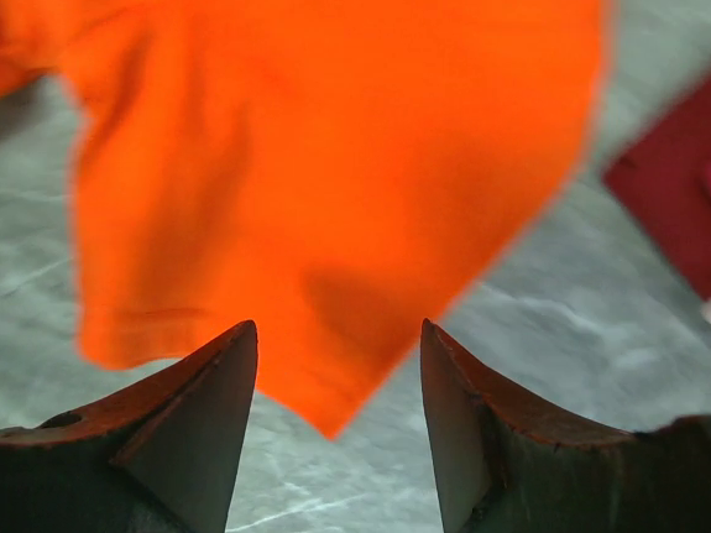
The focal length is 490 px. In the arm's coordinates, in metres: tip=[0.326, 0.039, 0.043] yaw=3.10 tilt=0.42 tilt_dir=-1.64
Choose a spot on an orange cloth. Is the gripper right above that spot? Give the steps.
Orange cloth: at (312, 155)
Spot straight below the gripper: (338, 286)
Offset right in the image ~ -0.007 m
Offset up in the image ~ 0.048 m
Image right, in the arm's axes = (cos(yaw), sin(yaw)) = (cos(3.10), sin(3.10)) = (-0.999, 0.042)
Image up, in the arm's axes = (-sin(yaw), cos(yaw)) = (-0.042, -0.999)
Move = offset right * image right + offset up * image up = -0.007 * (-0.999, 0.042) + 0.048 * (-0.042, -0.999) = (0.005, -0.048) m
Target = tip + move = (0.326, 0.039) + (0.005, -0.048) = (0.331, -0.009) m
Distance to move = sqrt(0.005**2 + (-0.048)**2) = 0.048 m
Lined up (within 0.02 m)? 0.048 >= 0.02, so no
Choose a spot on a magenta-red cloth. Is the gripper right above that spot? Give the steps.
Magenta-red cloth: at (658, 177)
Spot straight below the gripper: (338, 286)
Offset right in the image ~ 0.097 m
Offset up in the image ~ 0.043 m
Image right, in the arm's axes = (cos(yaw), sin(yaw)) = (cos(3.10), sin(3.10)) = (-0.999, 0.042)
Image up, in the arm's axes = (-sin(yaw), cos(yaw)) = (-0.042, -0.999)
Move = offset right * image right + offset up * image up = 0.097 * (-0.999, 0.042) + 0.043 * (-0.042, -0.999) = (-0.099, -0.039) m
Target = tip + move = (0.326, 0.039) + (-0.099, -0.039) = (0.227, 0.000) m
Distance to move = sqrt((-0.099)**2 + (-0.039)**2) = 0.106 m
Lined up (within 0.02 m)? 0.106 >= 0.02, so no
